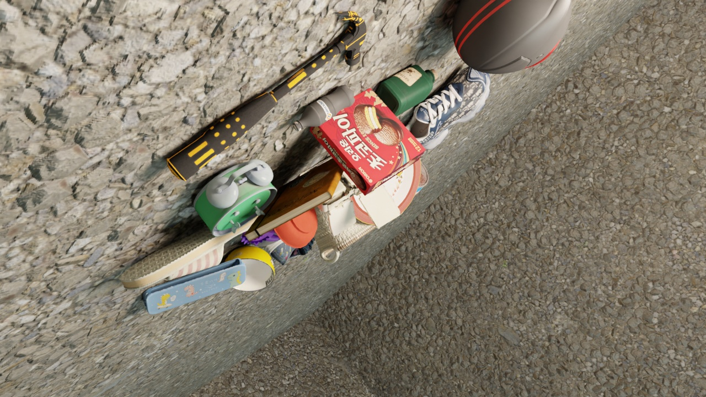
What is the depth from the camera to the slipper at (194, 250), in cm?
86.3
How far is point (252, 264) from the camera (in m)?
1.12
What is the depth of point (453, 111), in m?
1.14
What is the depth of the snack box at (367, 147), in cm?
87.8
